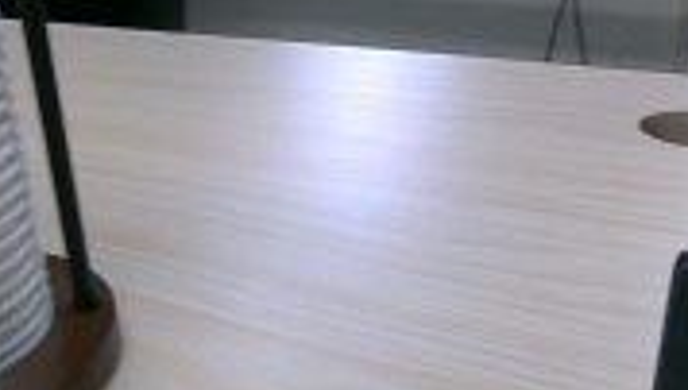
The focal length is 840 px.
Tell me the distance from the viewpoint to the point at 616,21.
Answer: About 149.1 cm
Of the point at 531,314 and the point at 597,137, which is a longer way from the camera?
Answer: The point at 597,137
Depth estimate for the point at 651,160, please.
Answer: About 36.1 cm
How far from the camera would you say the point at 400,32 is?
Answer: About 162.5 cm
